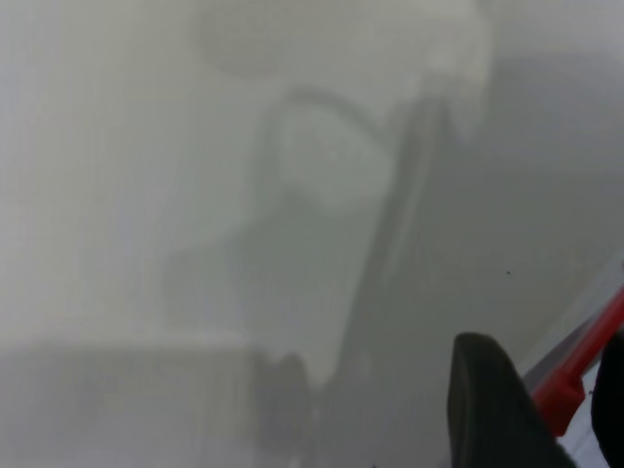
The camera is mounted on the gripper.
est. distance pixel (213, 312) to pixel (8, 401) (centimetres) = 6.8
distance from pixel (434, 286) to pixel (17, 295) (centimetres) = 14.8
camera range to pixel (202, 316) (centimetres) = 20.9
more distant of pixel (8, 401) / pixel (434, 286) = pixel (434, 286)
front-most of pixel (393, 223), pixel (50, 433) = pixel (50, 433)
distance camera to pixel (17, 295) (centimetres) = 19.4
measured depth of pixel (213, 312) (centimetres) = 21.0
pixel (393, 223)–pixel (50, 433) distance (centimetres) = 13.9
